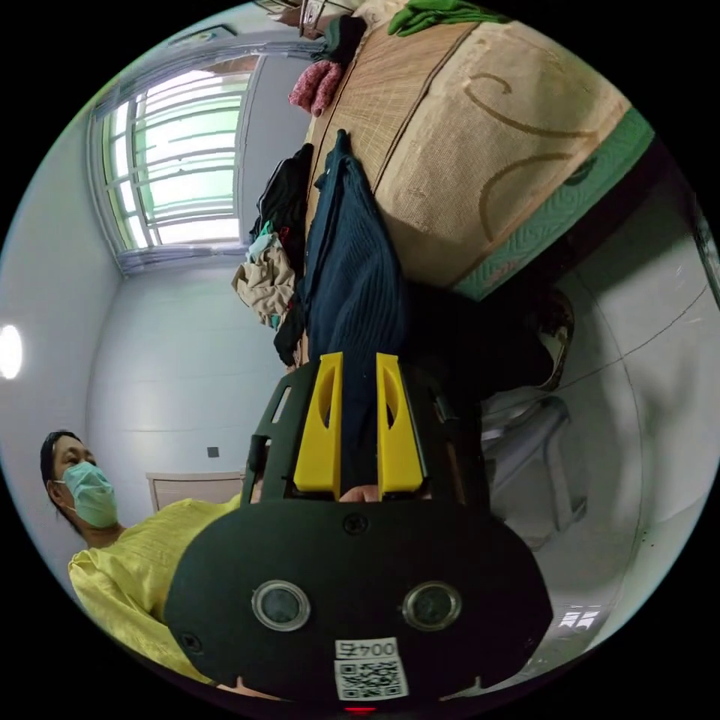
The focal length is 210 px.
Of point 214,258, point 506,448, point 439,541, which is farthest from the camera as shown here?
point 214,258

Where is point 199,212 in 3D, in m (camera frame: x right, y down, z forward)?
(-2.041, -1.916, 1.716)

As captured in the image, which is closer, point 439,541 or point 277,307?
point 439,541

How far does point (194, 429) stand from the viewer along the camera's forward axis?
1.644m

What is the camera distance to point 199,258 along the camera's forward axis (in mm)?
2175

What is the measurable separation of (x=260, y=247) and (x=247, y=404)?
5.344 ft

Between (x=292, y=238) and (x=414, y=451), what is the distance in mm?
1007

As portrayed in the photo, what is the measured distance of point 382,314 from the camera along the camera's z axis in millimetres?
210

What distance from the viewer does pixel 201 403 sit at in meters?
1.765

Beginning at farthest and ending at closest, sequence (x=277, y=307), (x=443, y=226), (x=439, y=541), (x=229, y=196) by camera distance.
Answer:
(x=229, y=196) > (x=277, y=307) > (x=443, y=226) > (x=439, y=541)

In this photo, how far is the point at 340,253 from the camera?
0.323 meters

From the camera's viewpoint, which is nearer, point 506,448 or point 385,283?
point 385,283

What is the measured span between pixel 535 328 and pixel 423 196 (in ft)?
1.460

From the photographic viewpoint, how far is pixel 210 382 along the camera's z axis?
1.872 metres

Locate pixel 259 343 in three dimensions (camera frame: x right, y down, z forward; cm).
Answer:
(-117.0, -25.6, 224.0)

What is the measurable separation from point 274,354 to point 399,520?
95.65 inches

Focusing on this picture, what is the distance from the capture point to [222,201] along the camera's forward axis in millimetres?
1755

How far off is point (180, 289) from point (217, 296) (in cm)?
59.5

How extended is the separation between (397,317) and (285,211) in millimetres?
980

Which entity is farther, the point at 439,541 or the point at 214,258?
the point at 214,258

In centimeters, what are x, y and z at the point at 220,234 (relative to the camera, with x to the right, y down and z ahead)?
(-194.7, -181.1, 217.2)

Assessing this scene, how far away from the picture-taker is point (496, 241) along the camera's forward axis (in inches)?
7.70

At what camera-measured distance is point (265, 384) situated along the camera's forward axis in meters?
2.096
